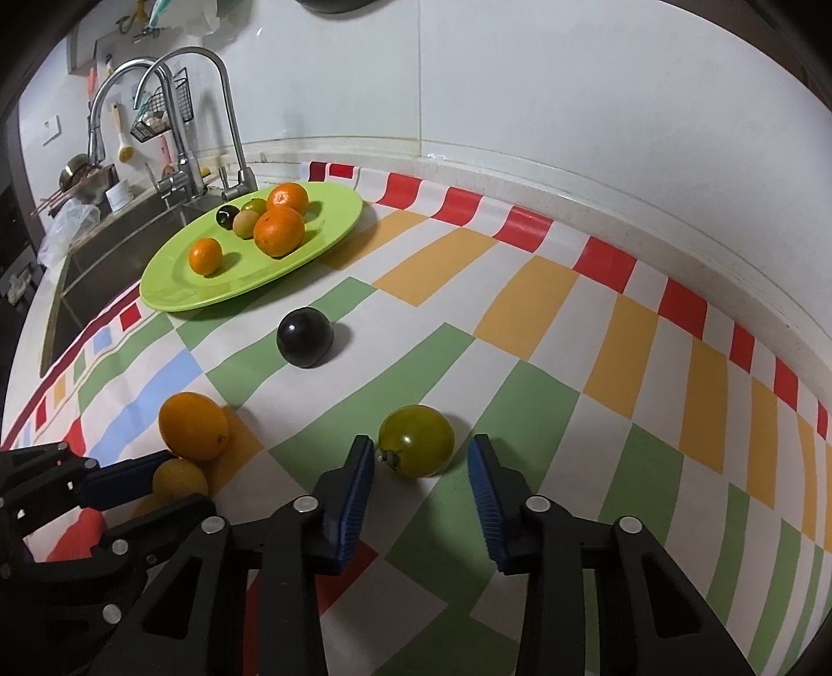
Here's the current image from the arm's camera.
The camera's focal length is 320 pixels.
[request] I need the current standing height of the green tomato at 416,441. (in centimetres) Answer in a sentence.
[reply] Its top is 2.3 cm up.
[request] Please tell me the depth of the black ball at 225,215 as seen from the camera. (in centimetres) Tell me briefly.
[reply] Close to 25.8 cm.
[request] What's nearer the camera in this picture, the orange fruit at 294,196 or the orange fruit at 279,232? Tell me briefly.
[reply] The orange fruit at 279,232.
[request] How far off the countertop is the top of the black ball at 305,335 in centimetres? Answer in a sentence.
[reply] It reaches 2.4 cm.
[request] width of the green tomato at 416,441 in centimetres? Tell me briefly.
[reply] Maybe 2.8 cm.
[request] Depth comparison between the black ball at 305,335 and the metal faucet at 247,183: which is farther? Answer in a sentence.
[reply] The metal faucet lies farther out.
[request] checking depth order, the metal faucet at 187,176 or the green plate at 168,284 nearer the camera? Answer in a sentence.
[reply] It's the green plate.
